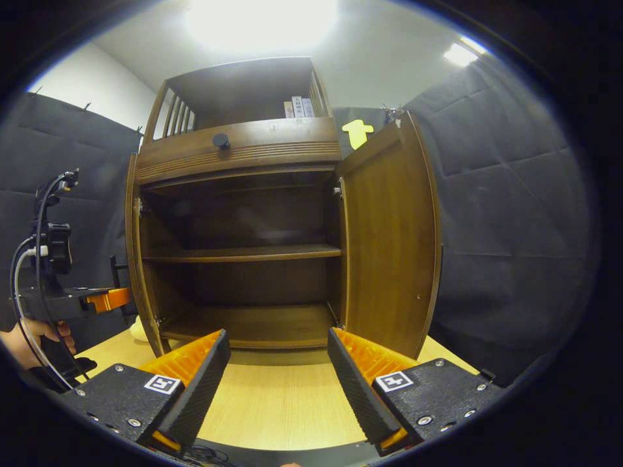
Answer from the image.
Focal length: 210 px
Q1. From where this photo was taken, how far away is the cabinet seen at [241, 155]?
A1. 44.8 cm

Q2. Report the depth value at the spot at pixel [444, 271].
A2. 76.6 cm

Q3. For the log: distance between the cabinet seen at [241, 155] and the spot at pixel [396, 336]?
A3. 52.1 cm

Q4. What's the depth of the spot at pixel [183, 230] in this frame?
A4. 68.0 cm

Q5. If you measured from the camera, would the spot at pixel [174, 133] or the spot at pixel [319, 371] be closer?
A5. The spot at pixel [319, 371]

